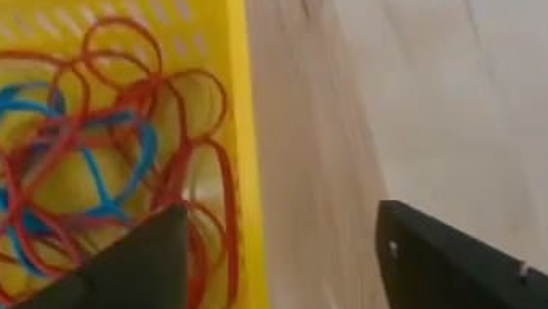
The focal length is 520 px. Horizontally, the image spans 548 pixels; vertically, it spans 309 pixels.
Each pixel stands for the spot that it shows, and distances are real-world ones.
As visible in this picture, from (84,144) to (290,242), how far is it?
0.259 feet

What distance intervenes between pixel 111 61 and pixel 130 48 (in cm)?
1.2

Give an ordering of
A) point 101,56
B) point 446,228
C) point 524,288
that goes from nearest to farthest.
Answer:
point 524,288 < point 446,228 < point 101,56

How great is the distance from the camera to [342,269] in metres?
0.18

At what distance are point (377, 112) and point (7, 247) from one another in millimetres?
138

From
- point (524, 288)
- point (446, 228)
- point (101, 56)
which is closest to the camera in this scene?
point (524, 288)

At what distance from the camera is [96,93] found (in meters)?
0.18

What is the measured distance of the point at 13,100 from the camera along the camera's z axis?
0.18 m

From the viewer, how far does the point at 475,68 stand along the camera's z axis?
18.1cm

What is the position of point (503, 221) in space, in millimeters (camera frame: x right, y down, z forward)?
(75, 22, 175)

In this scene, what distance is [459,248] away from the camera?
3.31 inches

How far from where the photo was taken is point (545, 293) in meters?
0.07

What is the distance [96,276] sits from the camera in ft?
0.23

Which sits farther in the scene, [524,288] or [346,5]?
[346,5]

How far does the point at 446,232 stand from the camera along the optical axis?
91 millimetres

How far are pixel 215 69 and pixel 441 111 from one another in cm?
7.9

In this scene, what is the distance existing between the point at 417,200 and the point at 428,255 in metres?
0.10

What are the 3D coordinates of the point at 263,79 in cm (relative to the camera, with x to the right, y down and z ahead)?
(-0.4, -2.7, 18.6)

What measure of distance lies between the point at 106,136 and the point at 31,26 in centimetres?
4.4

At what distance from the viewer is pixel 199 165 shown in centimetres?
17.9

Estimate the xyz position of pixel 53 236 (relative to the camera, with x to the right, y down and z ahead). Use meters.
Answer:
(-0.076, 0.028, 0.175)

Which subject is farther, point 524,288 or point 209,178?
point 209,178

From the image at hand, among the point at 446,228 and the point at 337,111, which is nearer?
the point at 446,228
